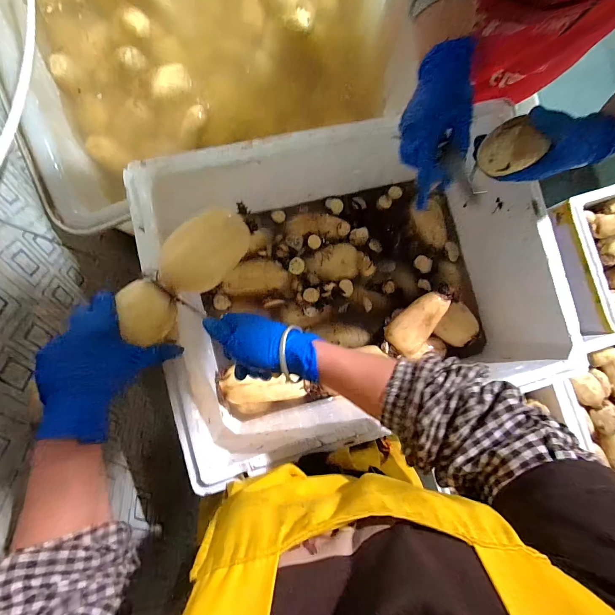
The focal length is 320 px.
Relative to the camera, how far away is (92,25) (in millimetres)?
724

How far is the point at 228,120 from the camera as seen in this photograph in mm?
785

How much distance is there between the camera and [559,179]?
5.068 feet

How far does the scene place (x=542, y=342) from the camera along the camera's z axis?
523 millimetres

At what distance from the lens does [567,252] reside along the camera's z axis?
39.94 inches

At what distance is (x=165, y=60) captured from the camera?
76.1cm

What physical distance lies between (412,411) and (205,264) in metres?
0.289

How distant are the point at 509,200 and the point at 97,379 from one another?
629 millimetres

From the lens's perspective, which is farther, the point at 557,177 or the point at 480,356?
the point at 557,177

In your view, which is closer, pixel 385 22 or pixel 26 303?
pixel 26 303

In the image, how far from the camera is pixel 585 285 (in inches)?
38.64

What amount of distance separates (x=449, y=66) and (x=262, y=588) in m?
0.493

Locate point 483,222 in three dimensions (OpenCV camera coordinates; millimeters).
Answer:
(324, -156, 588)

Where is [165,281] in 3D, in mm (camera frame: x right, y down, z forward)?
(-172, -32, 389)

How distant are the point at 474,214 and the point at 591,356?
838 millimetres

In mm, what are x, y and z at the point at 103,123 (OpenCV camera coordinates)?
(-480, -433, 751)

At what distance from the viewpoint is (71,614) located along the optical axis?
23.4cm

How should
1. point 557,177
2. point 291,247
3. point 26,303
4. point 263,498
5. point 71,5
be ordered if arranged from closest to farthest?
point 263,498
point 26,303
point 291,247
point 71,5
point 557,177

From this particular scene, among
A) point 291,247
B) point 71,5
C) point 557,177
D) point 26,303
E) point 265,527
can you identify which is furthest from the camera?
point 557,177

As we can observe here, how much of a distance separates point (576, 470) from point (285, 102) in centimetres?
88.8

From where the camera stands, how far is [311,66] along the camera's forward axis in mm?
792

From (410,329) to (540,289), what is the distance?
0.689 ft

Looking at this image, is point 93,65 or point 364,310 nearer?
point 364,310
